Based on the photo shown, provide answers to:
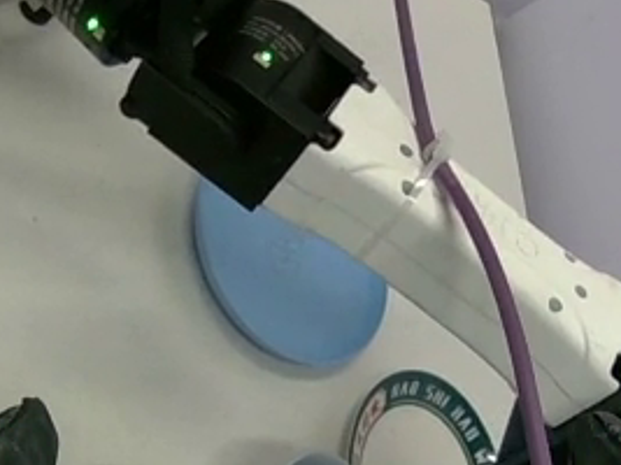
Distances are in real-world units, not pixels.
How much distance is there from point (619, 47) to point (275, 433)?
0.647 m

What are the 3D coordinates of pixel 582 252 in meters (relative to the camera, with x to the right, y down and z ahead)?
(0.312, 0.023, 1.035)

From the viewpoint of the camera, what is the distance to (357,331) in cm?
75.1

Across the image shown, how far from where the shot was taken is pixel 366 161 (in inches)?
15.35

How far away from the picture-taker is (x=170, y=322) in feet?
2.119

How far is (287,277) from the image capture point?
2.405ft

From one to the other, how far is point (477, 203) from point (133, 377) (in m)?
0.297

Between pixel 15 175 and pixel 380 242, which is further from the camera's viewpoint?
pixel 15 175

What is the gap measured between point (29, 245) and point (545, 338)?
13.56 inches

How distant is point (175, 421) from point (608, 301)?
1.052 ft

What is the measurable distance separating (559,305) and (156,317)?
0.323 metres

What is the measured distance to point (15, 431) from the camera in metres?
0.134

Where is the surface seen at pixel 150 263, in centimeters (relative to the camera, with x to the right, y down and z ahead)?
(-11.3, 2.3, 65.1)

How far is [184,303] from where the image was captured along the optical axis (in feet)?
2.165

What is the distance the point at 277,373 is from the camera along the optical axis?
699 mm

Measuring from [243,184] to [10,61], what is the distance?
0.301 metres

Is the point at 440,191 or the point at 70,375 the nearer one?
the point at 440,191

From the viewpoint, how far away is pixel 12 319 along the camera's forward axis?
56.4cm

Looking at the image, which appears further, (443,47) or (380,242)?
(443,47)

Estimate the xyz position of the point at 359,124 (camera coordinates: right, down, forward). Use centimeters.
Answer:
(2.2, -4.6, 40.1)

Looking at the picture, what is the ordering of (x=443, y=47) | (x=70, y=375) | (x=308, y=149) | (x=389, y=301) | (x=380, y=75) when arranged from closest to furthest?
1. (x=308, y=149)
2. (x=70, y=375)
3. (x=389, y=301)
4. (x=380, y=75)
5. (x=443, y=47)

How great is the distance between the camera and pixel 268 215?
2.434ft

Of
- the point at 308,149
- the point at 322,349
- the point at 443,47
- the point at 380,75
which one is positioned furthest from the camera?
the point at 443,47
